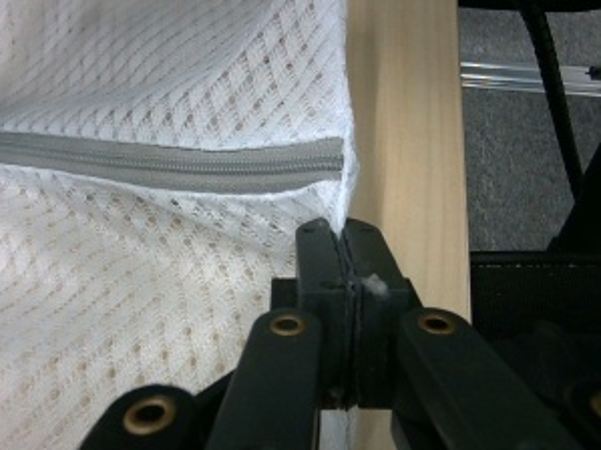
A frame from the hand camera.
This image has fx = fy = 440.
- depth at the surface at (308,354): 62 millimetres
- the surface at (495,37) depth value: 1078 millimetres
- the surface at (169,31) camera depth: 179 millimetres
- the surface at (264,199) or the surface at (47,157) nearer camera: the surface at (264,199)
